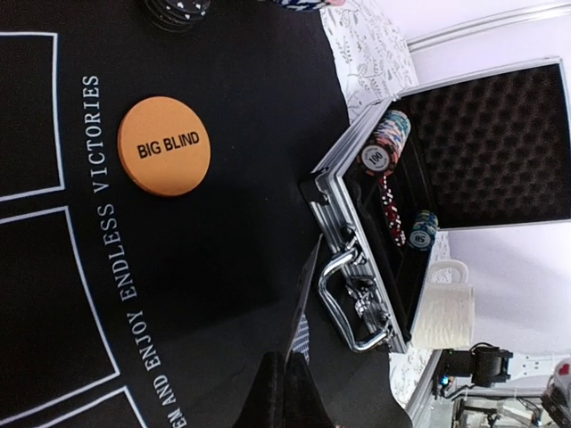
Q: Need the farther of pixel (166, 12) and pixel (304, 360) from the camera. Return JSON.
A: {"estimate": "pixel (166, 12)"}
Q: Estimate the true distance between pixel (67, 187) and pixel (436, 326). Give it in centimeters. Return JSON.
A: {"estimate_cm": 41.0}
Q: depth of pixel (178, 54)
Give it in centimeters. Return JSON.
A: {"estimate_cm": 14.3}
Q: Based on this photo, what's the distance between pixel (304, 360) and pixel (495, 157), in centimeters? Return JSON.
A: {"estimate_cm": 35.3}
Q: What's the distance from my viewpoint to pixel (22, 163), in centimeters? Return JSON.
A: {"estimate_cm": 8.3}
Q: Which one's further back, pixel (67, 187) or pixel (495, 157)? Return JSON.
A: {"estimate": "pixel (495, 157)"}
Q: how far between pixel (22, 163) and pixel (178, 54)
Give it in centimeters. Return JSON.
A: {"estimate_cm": 9.8}
